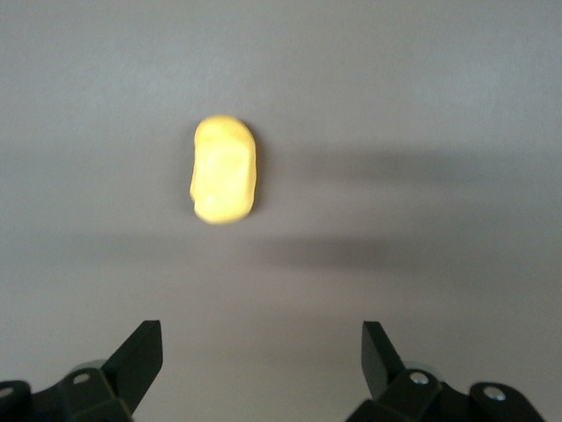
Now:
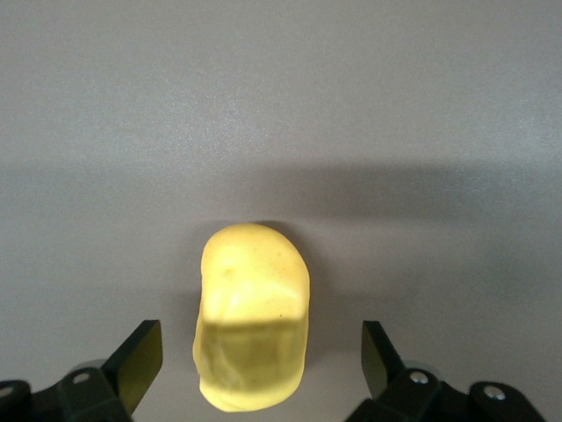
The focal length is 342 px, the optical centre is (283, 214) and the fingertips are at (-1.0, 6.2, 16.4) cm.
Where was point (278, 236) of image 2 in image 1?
[242, 125]
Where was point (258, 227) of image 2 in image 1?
[232, 117]
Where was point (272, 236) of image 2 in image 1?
[238, 123]
